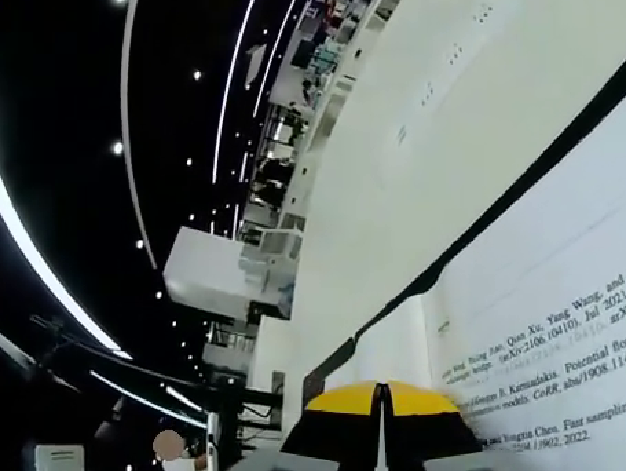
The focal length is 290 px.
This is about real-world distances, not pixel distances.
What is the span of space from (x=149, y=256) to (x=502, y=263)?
15.322ft

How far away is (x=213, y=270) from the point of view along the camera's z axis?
431.1cm

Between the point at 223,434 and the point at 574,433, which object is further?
the point at 223,434

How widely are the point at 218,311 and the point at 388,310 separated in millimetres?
4945

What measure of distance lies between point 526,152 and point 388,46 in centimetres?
47.5

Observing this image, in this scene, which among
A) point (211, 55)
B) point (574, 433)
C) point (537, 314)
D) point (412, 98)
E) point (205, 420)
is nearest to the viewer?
point (574, 433)

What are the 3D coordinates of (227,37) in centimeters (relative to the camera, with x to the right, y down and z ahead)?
(-157.8, -320.5, 382.4)

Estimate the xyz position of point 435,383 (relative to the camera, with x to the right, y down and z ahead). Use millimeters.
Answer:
(43, 55, 90)

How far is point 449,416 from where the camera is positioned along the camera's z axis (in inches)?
2.78

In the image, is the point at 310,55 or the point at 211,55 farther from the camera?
the point at 310,55

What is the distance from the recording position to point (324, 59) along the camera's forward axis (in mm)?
4782

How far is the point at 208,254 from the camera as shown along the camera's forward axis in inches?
176.21

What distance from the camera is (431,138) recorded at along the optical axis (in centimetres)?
17.8

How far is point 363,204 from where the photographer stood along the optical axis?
11.46 inches

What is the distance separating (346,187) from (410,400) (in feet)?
1.125

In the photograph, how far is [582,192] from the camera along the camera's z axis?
2.00 inches

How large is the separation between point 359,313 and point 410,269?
77 mm

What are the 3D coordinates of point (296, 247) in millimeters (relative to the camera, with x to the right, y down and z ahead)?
(-186, 128, 3245)

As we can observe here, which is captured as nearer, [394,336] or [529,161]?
[529,161]

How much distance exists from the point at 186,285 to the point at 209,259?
564mm

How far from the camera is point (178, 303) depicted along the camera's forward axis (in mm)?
4738

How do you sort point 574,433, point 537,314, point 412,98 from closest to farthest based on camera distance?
point 574,433
point 537,314
point 412,98

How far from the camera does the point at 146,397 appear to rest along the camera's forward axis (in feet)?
1.281
